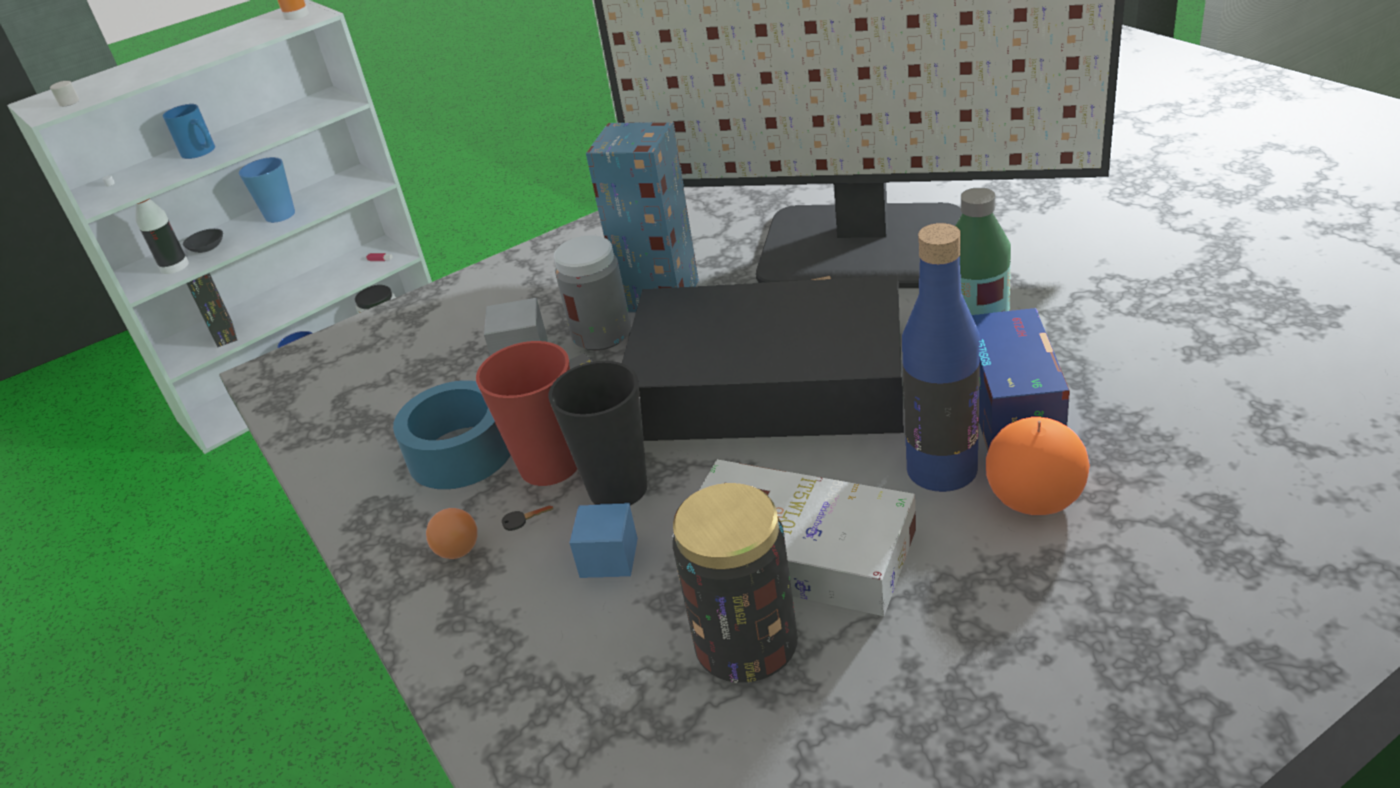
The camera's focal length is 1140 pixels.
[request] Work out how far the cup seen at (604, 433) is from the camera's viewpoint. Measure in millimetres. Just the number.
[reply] 929
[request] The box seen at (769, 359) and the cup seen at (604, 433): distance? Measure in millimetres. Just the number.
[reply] 182
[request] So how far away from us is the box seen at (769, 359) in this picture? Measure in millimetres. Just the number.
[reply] 1026
